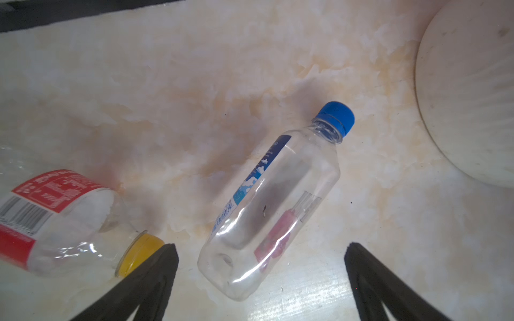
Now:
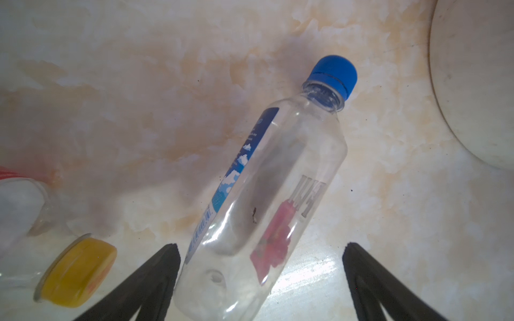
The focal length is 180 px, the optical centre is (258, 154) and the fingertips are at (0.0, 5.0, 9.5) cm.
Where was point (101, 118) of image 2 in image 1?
[154, 144]
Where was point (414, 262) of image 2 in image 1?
[413, 270]
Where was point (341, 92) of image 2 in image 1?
[340, 130]
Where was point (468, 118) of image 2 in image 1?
[453, 141]
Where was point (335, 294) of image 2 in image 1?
[339, 295]
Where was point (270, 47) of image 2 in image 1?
[281, 87]
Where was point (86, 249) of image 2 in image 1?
[147, 241]
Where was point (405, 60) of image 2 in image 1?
[394, 93]
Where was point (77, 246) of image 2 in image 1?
[141, 238]
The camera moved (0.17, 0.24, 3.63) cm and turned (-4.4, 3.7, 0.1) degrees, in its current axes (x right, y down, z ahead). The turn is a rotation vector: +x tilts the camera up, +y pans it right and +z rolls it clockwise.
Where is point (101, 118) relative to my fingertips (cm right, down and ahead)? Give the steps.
Same point in image 1: (154, 144)
Lens distortion: small
Corrected for the turn = (154, 144) rotated by (4.4, -3.7, -0.1) degrees = (137, 130)
Parallax in x = 137 - 101 = 36 px
Pixels from centre = 137 - 258 = -121 px
Depth = (focal length * move right - pixels from centre * move ahead) / parallax = (180 * 0.17 - (-121) * 3.63) / 36 = (30.6 - (-439.23)) / 36 = 469.83 / 36 = 13.1 cm
Right of the camera ≈ -11.6 cm
Down from the camera ≈ -2.4 cm
Offset = (right, down, depth) - fingertips = (-11.6, -2.4, 13.1) - (0.0, 5.0, 9.5) = (-11.6, -7.4, 3.6) cm
If I closed now, would that point be between the fingertips? no
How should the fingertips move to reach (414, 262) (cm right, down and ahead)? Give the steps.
Same point in image 1: (413, 270)
Lens distortion: small
Corrected for the turn = (413, 270) rotated by (4.4, -3.7, -0.1) degrees = (388, 246)
Parallax in x = 388 - 414 = -26 px
Pixels from centre = 388 - 258 = 130 px
Depth = (focal length * move right - pixels from centre * move ahead) / parallax = (180 * 0.17 - 130 * 3.63) / (-26) = (30.6 - 471.9) / (-26) = -441.3 / (-26) = 17.0 cm
Right of the camera ≈ 14.8 cm
Down from the camera ≈ 9.7 cm
Offset = (right, down, depth) - fingertips = (14.8, 9.7, 17.0) - (0.0, 5.0, 9.5) = (14.8, 4.7, 7.5) cm
If I closed now, would that point be between the fingertips? no
